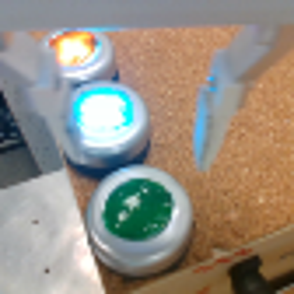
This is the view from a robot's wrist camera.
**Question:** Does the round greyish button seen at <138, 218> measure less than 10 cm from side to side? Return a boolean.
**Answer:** True

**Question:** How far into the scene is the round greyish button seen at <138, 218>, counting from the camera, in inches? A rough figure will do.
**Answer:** 9 in

